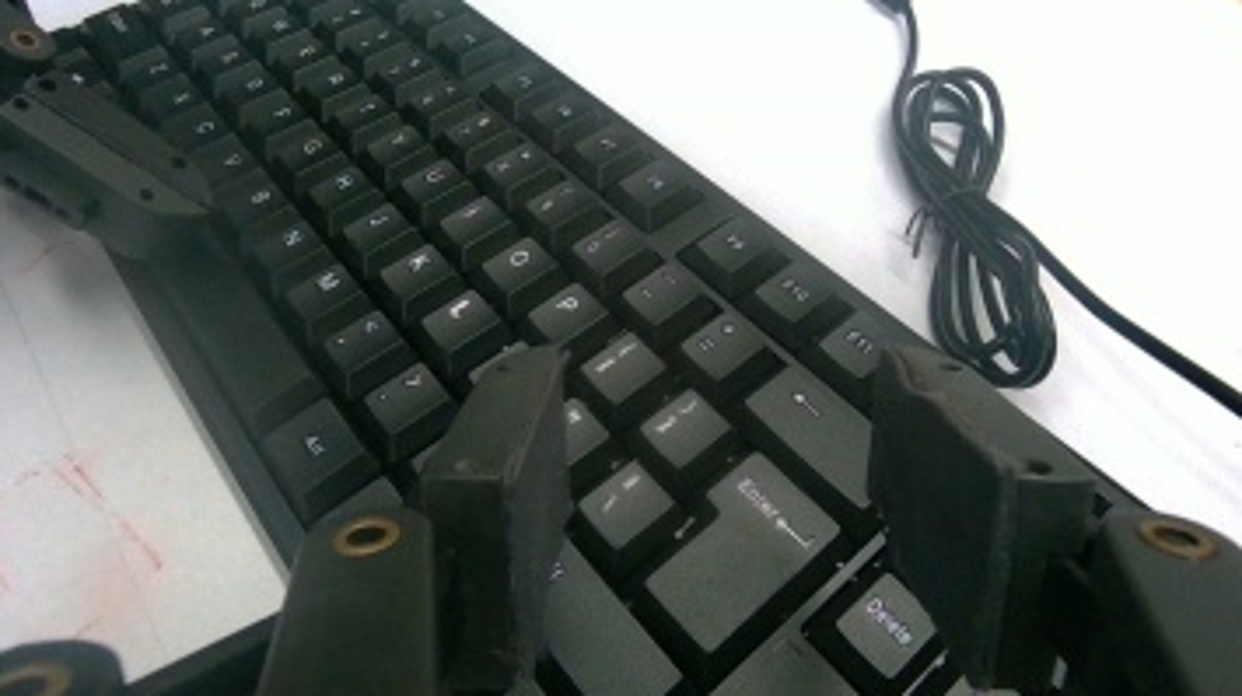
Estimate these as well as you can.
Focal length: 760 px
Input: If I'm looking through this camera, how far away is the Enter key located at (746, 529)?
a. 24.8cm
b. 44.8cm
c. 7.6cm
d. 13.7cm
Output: d
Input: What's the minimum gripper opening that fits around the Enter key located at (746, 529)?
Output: 1.6cm
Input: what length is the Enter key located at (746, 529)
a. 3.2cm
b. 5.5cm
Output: a
